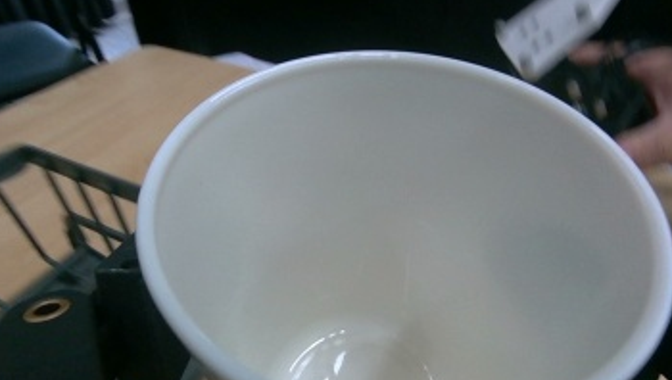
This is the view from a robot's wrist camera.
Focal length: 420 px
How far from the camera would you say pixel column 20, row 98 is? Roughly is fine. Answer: 816 millimeters or so.
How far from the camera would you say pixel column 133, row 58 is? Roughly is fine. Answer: 490 millimeters or so.
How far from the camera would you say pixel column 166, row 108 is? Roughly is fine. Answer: 403 millimeters or so.
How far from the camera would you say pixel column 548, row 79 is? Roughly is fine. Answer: 215 millimeters or so.
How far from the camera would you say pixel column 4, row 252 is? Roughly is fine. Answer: 263 millimeters or so.
